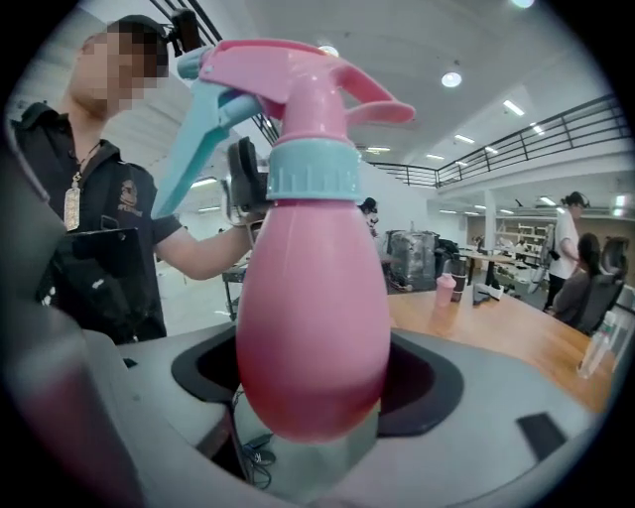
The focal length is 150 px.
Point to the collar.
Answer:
(312, 168)

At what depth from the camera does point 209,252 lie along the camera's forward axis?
0.307m
